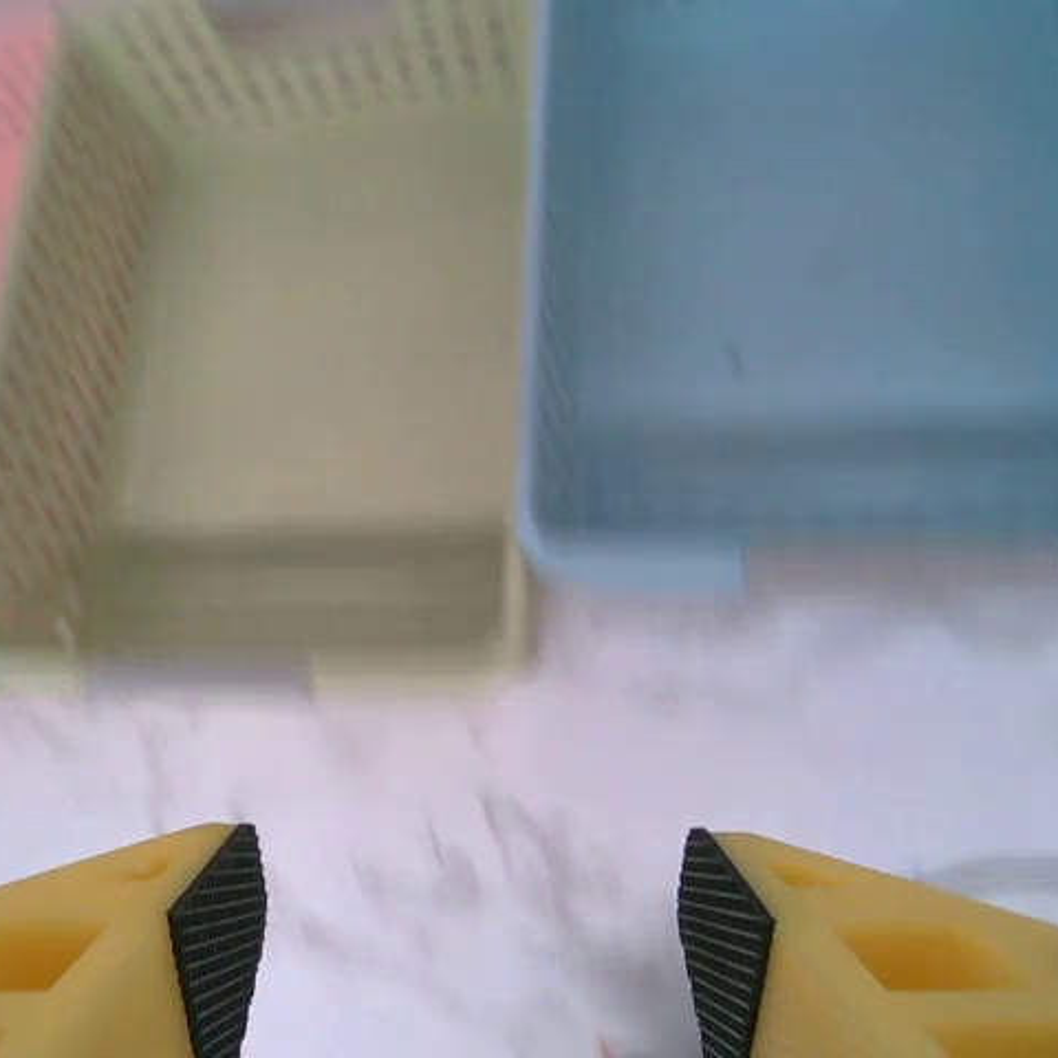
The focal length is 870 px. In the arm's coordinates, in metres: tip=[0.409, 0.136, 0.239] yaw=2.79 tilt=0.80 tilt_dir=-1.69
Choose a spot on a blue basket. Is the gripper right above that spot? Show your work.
Blue basket: at (851, 252)
Spot straight below the gripper: (626, 839)
Offset right in the picture ≈ 0.101 m
Offset up in the picture ≈ 0.221 m
Picture right, in the arm's axes = (cos(yaw), sin(yaw)) = (cos(2.79), sin(2.79)) = (-0.939, 0.344)
Picture up, in the arm's axes = (-sin(yaw), cos(yaw)) = (-0.344, -0.939)
Move = offset right · picture right + offset up · picture up = 0.101 · (-0.939, 0.344) + 0.221 · (-0.344, -0.939) = (-0.171, -0.173) m
Goal = tip + move = (0.409, 0.136) + (-0.171, -0.173) = (0.238, -0.037) m
Length of the move = √((-0.171)² + (-0.173)²) = 0.243 m
Lined up (within 0.02 m)? 0.243 ≥ 0.02, so no
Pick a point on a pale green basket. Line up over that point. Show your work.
Pale green basket: at (243, 463)
Spot straight below the gripper: (626, 839)
Offset right in the picture ≈ -0.158 m
Offset up in the picture ≈ 0.155 m
Picture right, in the arm's axes = (cos(yaw), sin(yaw)) = (cos(2.79), sin(2.79)) = (-0.939, 0.344)
Picture up, in the arm's axes = (-sin(yaw), cos(yaw)) = (-0.344, -0.939)
Move = offset right · picture right + offset up · picture up = -0.158 · (-0.939, 0.344) + 0.155 · (-0.344, -0.939) = (0.095, -0.200) m
Goal = tip + move = (0.409, 0.136) + (0.095, -0.200) = (0.504, -0.064) m
Length of the move = √(0.095² + (-0.200)²) = 0.221 m
Lined up before moving (within 0.02 m)? 0.221 ≥ 0.02, so no
